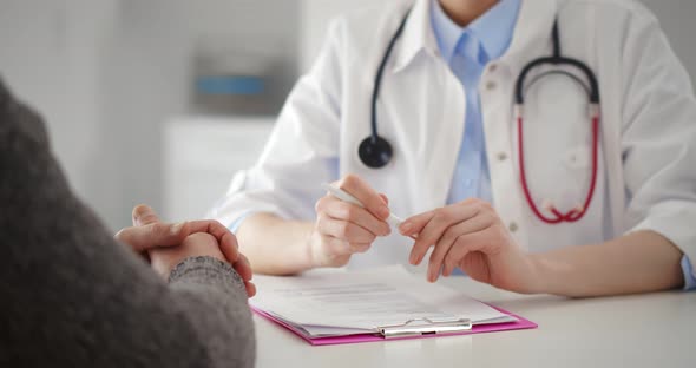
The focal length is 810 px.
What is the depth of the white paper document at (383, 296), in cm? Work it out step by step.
Endpoints: (251, 299), (513, 319)
Physical size ≈ 33.6 cm
Size in pixels = √((513 - 251)² + (319 - 299)²) = 263 px
Depth = focal length · physical size / size in pixels = 810 · 33.6 / 263 = 103.5 cm
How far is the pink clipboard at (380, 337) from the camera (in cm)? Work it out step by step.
Endpoints: (279, 326), (535, 324)
Physical size ≈ 28.8 cm
Size in pixels = √((535 - 279)² + (326 - 324)²) = 256 px
Depth = focal length · physical size / size in pixels = 810 · 28.8 / 256 = 91.1 cm
